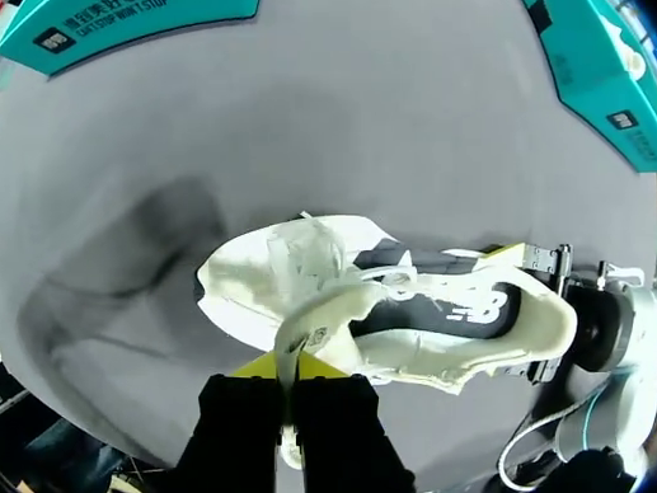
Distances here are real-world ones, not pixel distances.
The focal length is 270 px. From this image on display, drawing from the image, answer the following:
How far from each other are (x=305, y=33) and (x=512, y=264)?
285 mm

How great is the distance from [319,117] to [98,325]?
0.34 m

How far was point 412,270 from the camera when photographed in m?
0.17

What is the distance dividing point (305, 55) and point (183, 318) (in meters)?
0.28

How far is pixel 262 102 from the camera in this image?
213 millimetres

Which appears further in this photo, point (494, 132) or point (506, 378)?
point (506, 378)

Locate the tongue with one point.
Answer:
[322,325]

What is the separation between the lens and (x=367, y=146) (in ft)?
0.73

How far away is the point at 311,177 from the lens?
0.729 feet

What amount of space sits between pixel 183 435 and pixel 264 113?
381 millimetres

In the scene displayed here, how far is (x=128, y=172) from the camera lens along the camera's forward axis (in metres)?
0.21

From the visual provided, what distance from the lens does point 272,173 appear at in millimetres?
220

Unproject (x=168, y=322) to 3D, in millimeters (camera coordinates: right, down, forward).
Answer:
(-159, 76, 228)

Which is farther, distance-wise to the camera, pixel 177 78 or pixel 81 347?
pixel 81 347

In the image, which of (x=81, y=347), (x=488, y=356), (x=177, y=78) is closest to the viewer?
(x=488, y=356)

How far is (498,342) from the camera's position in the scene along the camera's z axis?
0.614 feet

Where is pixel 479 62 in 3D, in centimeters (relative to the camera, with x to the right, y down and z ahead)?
(17.8, -20.6, 21.6)

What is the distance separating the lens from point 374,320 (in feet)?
0.66
